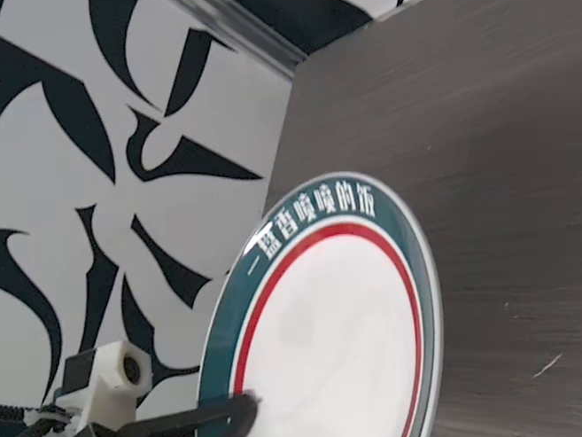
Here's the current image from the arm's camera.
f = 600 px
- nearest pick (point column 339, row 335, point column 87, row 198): Point column 339, row 335.
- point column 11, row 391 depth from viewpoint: 65.2 centimeters.
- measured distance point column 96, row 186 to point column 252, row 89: 23.3 centimeters.
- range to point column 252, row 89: 84.0 centimeters.
